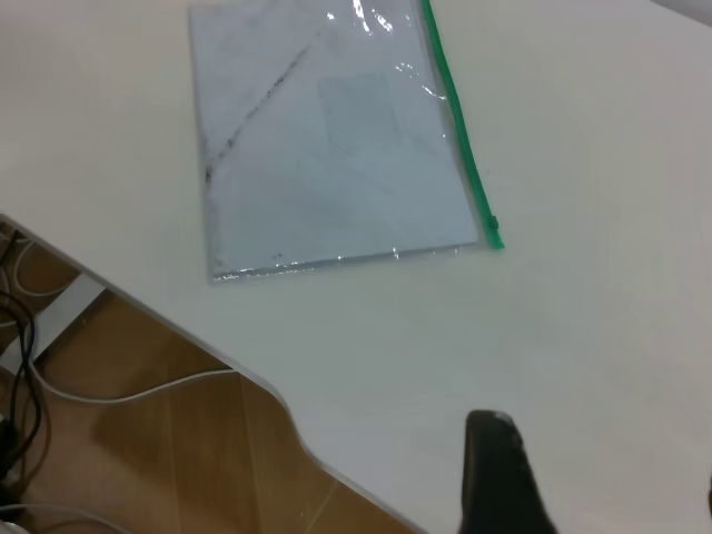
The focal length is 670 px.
Input: What's the distance to the bag located at (x=335, y=146) from the camera position? Report lengths in centimetres. Number only.
Output: 59.7
Input: How distant is the bag located at (x=335, y=146) from the point at (x=624, y=349)? Report lengths in centimetres. Number only.
Output: 28.9
Input: At what distance from the camera does the point at (x=325, y=293) appear? Report lengths in centimetres. Number only.
Output: 52.2
